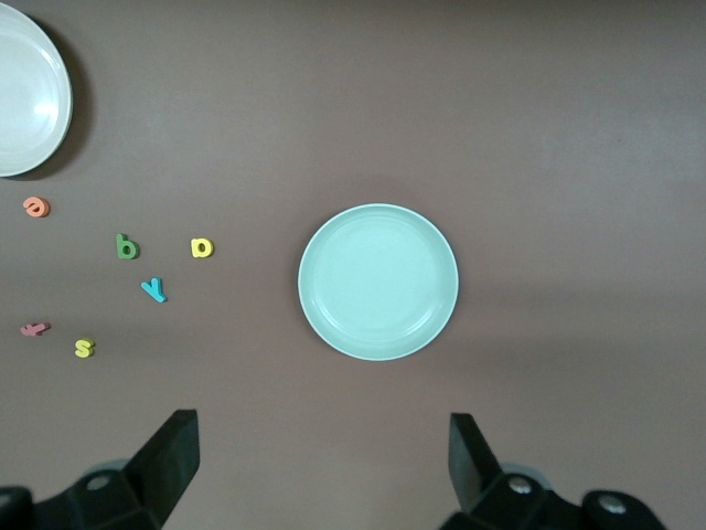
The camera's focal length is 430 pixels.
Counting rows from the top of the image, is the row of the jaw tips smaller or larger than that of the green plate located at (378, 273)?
The row number is larger for the jaw tips.

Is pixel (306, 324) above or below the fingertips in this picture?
Pixel (306, 324) appears above the fingertips in the picture.

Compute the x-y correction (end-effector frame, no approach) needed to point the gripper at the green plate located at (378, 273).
That's 44 millimetres to the right and 7 millimetres up.

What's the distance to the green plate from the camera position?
548 millimetres, roughly.

